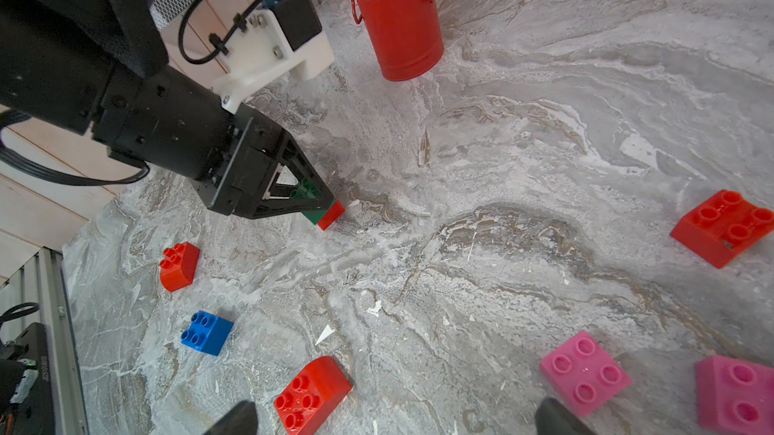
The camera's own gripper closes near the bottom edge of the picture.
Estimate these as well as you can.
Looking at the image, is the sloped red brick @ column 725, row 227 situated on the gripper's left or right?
Right.

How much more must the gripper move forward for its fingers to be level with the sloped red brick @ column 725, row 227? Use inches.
Around 4.0 in.

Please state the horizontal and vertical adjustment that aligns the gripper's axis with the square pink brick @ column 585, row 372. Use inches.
4.1 in to the right, 1.7 in down.

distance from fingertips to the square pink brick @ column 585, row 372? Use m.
Around 0.127 m.

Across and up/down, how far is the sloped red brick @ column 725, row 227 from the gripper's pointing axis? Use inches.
7.7 in to the right, 0.8 in up.

